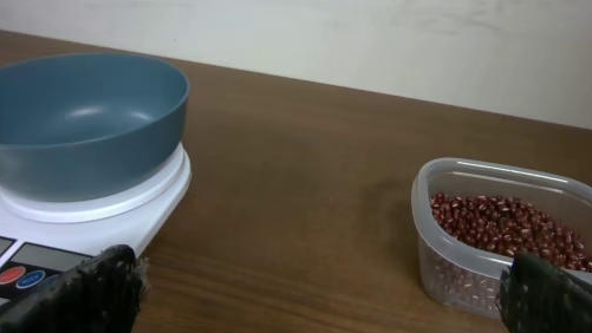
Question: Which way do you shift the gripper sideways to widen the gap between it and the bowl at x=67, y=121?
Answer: right

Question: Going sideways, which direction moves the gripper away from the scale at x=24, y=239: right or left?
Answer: right

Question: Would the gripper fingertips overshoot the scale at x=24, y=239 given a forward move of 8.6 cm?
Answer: no

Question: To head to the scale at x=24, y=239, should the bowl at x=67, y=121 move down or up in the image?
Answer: down

